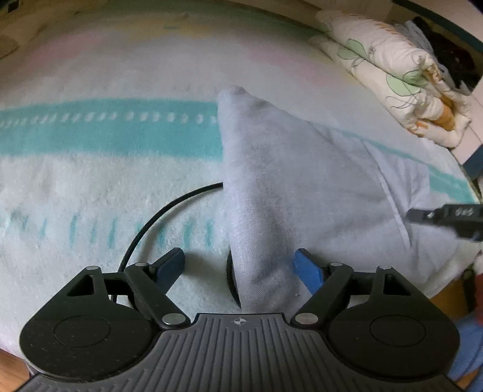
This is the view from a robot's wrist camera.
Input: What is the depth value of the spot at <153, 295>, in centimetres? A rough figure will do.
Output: 7 cm
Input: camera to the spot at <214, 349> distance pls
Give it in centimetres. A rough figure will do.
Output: 5 cm
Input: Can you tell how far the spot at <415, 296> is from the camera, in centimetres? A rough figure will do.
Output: 6 cm
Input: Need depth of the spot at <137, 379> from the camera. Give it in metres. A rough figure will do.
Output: 0.03 m
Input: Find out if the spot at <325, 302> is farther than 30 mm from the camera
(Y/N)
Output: Y
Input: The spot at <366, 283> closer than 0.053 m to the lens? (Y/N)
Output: N
